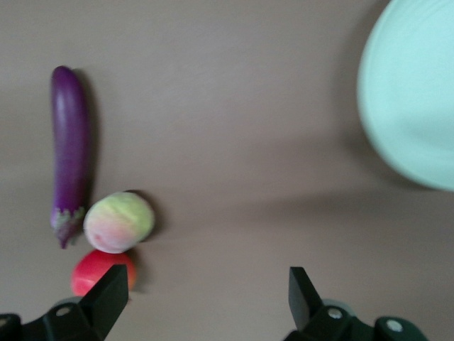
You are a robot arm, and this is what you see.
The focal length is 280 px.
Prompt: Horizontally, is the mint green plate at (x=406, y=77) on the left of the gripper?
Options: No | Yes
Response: No

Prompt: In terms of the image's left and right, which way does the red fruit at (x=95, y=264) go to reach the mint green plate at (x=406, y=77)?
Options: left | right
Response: right

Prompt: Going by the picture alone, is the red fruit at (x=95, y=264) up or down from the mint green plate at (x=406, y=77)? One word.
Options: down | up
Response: down

